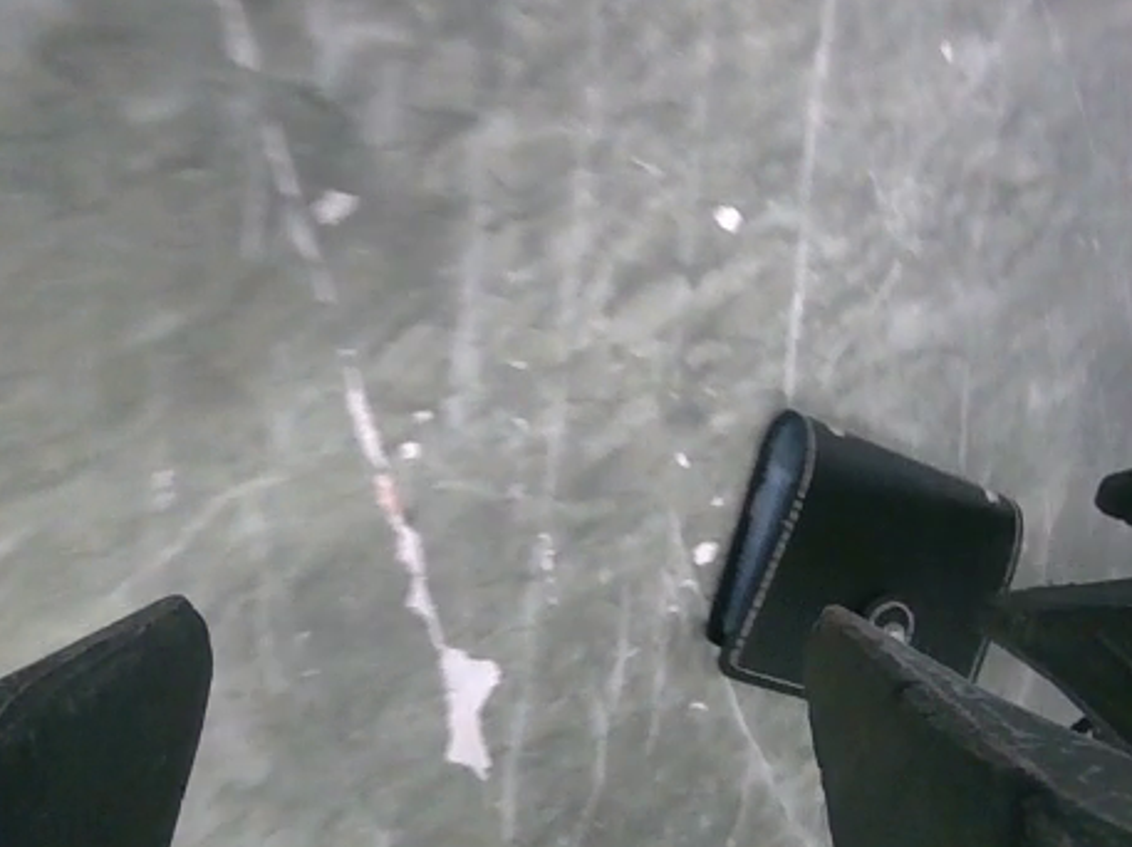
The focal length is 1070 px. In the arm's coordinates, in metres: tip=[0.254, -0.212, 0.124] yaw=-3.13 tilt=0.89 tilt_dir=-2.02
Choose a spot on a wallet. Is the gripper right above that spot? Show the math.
Wallet: at (873, 536)
Where the gripper would land: (282, 513)
Offset right in the image ≈ 0.173 m
Offset up in the image ≈ -0.014 m
Image right, in the arm's axes = (cos(yaw), sin(yaw)) = (cos(-3.13), sin(-3.13)) = (-1.000, -0.012)
Image up, in the arm's axes = (-sin(yaw), cos(yaw)) = (0.012, -1.000)
Move = offset right × image right + offset up × image up = 0.173 × (-1.000, -0.012) + (-0.014) × (0.012, -1.000) = (-0.173, 0.012) m
New position = tip + move = (0.254, -0.212) + (-0.173, 0.012) = (0.081, -0.200) m
Length of the move = √((-0.173)² + 0.012²) = 0.173 m
Lined up (within 0.02 m)? 0.173 ≥ 0.02, so no
